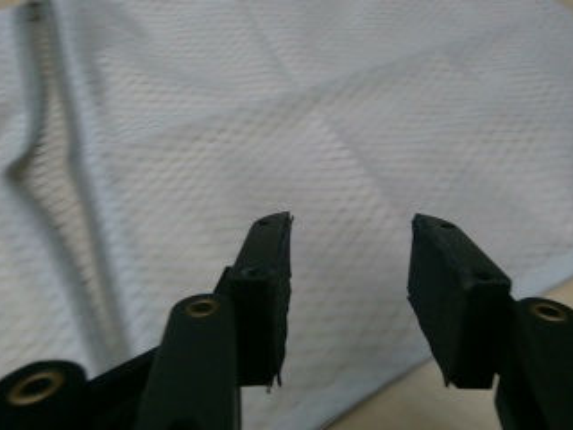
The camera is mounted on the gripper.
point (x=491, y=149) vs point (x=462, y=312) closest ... point (x=462, y=312)
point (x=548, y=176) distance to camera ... 186 mm
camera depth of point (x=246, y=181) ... 185 mm
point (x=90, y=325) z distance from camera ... 152 mm
